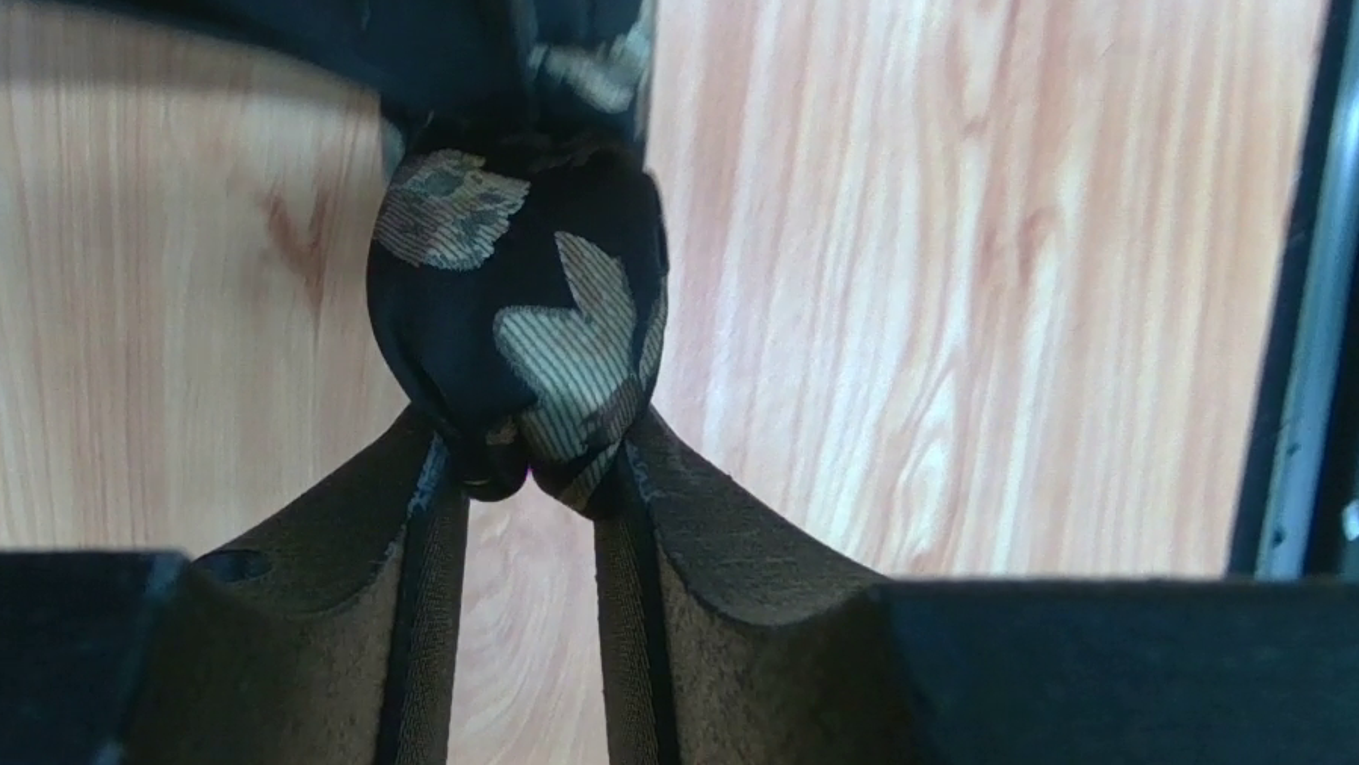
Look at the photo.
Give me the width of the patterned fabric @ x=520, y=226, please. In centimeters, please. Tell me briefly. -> Something like 3.6 cm.
